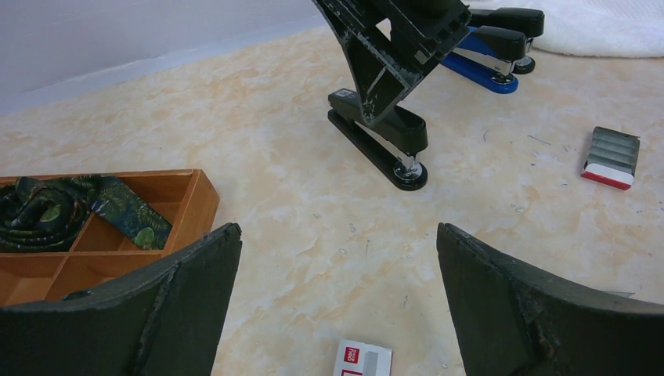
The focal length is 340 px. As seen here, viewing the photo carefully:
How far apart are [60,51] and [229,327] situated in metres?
0.508

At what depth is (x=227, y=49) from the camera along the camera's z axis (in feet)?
1.817

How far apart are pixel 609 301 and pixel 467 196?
268 millimetres

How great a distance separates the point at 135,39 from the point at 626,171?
65.8cm

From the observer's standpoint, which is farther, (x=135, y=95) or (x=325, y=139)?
(x=135, y=95)

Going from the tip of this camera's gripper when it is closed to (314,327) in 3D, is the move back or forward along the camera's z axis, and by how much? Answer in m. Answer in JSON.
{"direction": "forward", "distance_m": 0.116}

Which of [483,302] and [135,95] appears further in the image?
[135,95]

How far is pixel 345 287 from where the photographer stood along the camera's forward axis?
0.931ft

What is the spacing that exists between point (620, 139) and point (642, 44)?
7.55 inches

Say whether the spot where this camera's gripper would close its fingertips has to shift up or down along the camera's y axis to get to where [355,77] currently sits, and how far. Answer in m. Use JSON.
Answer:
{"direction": "up", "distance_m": 0.112}

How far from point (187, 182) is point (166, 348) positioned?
0.870 ft

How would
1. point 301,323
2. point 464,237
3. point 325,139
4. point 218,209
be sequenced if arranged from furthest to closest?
point 325,139 > point 218,209 > point 301,323 > point 464,237

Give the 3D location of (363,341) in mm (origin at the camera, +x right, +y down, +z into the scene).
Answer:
(20, 116, 256)

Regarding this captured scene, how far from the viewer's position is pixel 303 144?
1.295 ft

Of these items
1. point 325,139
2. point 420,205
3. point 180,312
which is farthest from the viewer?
point 325,139

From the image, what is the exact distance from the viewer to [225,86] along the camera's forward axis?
48.6 cm

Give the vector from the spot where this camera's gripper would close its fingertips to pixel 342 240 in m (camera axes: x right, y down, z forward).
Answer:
(0.005, 0.029, 0.162)

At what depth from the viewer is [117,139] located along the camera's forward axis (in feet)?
1.433

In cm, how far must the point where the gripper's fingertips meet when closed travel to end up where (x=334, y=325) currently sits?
14.6

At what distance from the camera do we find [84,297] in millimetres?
72

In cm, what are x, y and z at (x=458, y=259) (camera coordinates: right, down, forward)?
(4.4, 2.6, 12.2)

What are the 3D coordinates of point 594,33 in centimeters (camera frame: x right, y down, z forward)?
(33.9, -20.4, 44.0)

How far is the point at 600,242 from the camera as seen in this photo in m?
0.285

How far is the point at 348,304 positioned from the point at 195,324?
0.188 meters

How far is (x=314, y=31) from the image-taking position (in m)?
0.560

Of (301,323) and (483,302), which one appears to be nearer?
(483,302)

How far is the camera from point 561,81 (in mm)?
420
